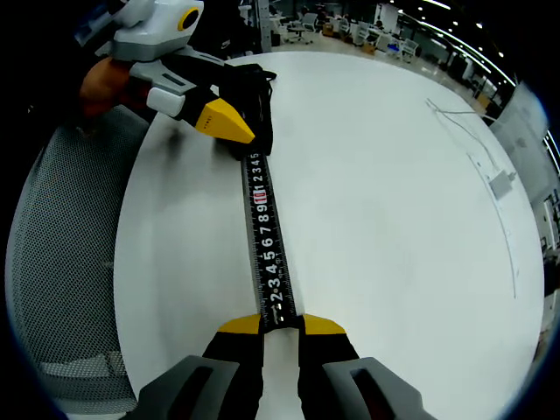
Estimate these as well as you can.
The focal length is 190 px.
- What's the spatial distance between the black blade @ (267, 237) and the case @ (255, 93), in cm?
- 12.8 centimetres
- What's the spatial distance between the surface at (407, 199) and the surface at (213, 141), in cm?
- 22.7 centimetres
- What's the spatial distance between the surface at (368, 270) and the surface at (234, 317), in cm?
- 11.2 centimetres
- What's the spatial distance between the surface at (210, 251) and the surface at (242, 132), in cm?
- 10.1 centimetres
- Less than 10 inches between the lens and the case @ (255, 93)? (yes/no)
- yes
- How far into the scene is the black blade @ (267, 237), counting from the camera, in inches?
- 4.9 inches
